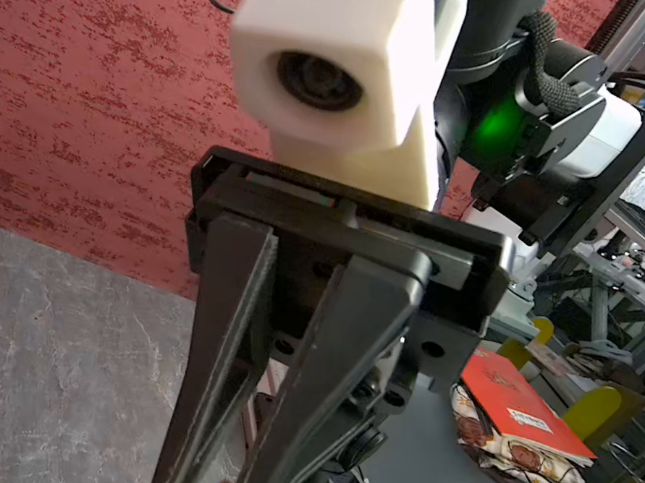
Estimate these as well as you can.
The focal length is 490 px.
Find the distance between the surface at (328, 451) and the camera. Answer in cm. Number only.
15.7
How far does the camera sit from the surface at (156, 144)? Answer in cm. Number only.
65.6
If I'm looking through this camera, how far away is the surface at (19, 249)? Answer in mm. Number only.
571
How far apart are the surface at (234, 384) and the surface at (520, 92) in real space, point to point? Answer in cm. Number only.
17.5
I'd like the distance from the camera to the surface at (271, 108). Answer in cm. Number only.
10.8
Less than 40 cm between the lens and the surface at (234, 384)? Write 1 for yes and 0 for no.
1
